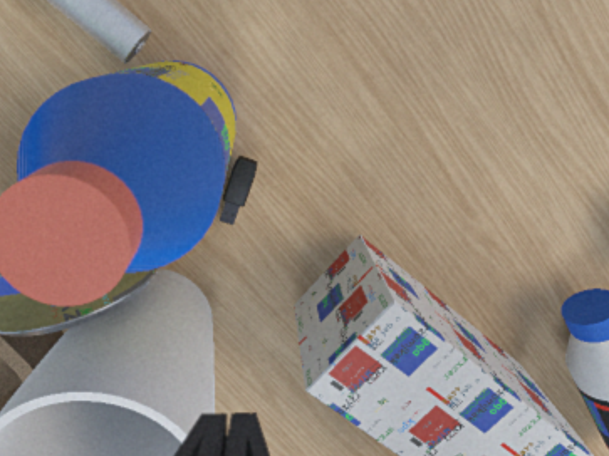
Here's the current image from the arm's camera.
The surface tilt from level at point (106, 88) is 63°.
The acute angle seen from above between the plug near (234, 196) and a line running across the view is 69°.
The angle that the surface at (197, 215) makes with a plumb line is 27°.
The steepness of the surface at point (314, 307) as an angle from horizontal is 90°.
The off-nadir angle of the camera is 20°.
